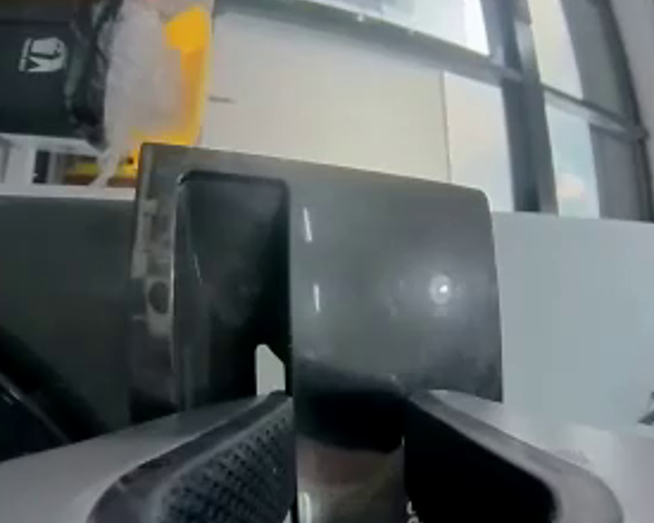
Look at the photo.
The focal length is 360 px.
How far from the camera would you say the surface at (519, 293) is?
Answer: 1.538 m
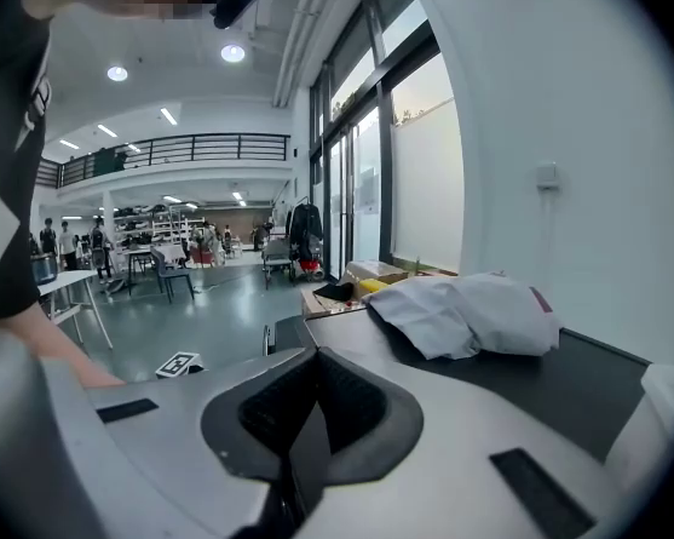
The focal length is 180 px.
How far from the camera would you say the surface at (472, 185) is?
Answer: 0.695 m
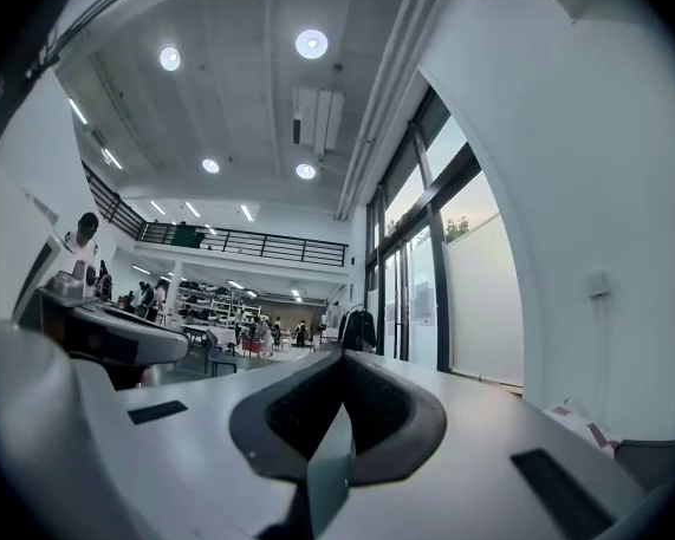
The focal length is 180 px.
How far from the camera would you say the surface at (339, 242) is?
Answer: 5.848 m
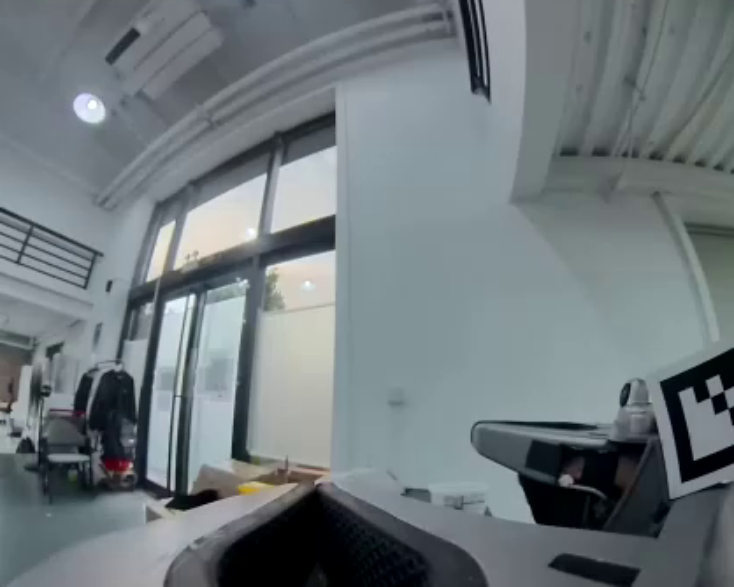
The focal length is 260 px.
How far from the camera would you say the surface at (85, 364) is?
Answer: 2.560 m
